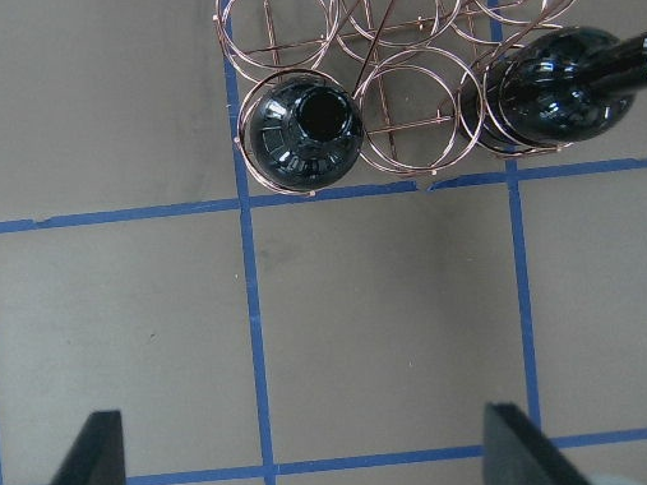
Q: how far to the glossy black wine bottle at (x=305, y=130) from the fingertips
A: 0.144 metres
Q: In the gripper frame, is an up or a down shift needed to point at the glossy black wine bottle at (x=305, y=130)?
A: up
